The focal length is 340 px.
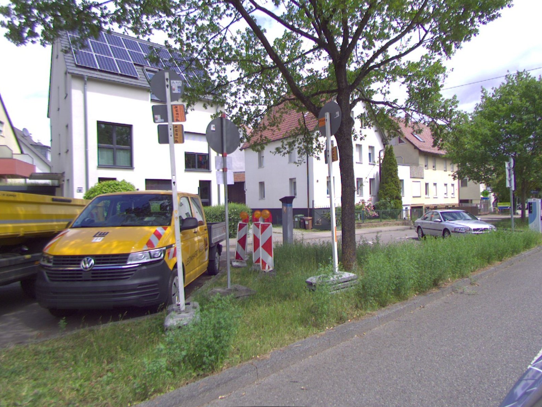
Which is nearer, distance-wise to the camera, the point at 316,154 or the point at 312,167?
the point at 316,154

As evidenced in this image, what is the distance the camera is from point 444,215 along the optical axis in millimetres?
16760

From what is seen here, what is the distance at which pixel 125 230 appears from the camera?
486 centimetres

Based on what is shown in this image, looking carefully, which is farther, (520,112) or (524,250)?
(520,112)

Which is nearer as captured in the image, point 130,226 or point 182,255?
point 130,226

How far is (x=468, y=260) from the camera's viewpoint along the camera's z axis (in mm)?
6808

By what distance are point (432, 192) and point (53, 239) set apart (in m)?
40.1

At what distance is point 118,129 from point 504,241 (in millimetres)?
19851

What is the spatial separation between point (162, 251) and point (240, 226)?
2.40 meters

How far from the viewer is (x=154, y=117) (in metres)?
4.34

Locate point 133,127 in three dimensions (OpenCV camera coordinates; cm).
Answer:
(-737, -394, 1800)

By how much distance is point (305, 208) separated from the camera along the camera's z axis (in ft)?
89.6

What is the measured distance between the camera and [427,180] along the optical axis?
3779cm

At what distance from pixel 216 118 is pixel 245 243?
4.71 m

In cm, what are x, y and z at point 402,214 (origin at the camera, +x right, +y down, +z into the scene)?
(1323, 103, 3397)

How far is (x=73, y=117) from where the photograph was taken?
1622 cm

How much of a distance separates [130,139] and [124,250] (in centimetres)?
1525

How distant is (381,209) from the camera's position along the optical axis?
2721 cm

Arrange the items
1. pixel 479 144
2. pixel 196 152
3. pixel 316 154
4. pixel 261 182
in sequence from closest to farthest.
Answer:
pixel 316 154 < pixel 196 152 < pixel 479 144 < pixel 261 182

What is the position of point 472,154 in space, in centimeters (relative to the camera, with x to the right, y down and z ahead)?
(1457, -339, 2431)

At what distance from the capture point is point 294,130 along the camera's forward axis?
11.3 meters

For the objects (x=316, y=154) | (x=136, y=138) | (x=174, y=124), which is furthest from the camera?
(x=136, y=138)

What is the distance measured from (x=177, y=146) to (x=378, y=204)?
89.9 ft
